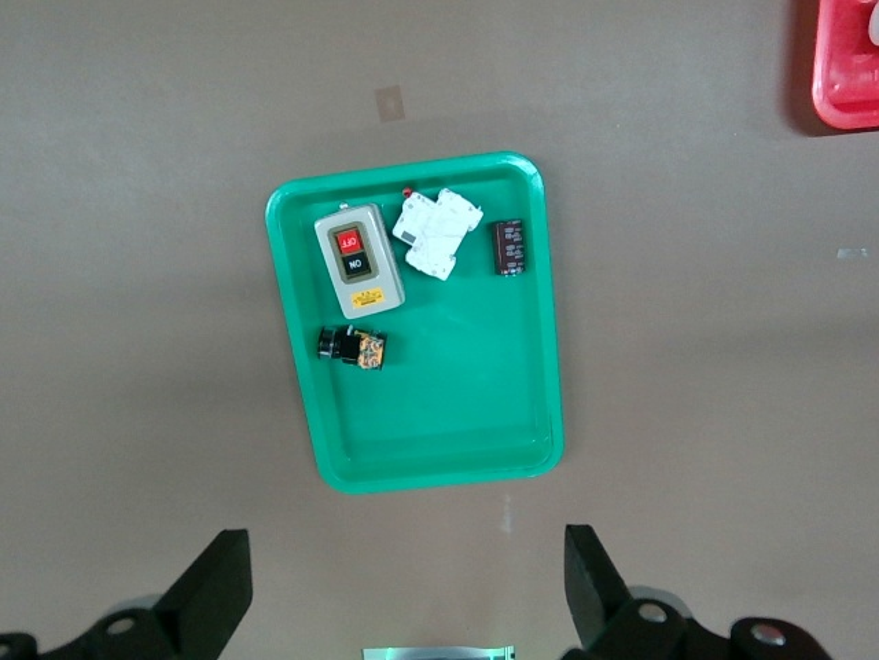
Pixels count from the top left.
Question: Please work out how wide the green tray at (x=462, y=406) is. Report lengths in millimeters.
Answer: Roughly 262 millimeters

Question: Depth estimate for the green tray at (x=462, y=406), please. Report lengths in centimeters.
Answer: Roughly 57.8 centimeters

